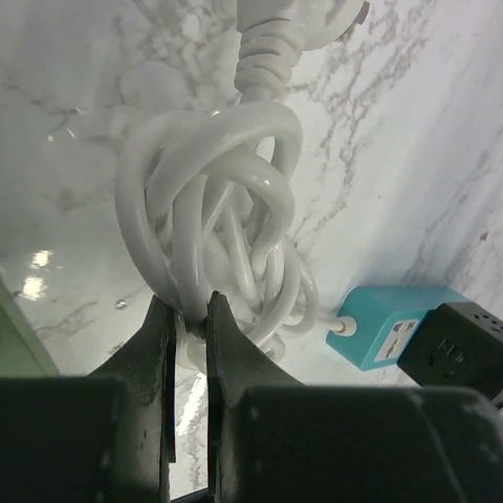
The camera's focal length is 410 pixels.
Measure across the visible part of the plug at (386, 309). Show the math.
Actual size: about 4.8 cm
Edges: (367, 286), (410, 337)
Size in the image = sqrt((410 - 367)^2 + (337 - 286)^2) = 67 px
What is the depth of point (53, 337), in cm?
16.9
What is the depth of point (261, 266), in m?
0.14
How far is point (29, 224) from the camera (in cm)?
14.2
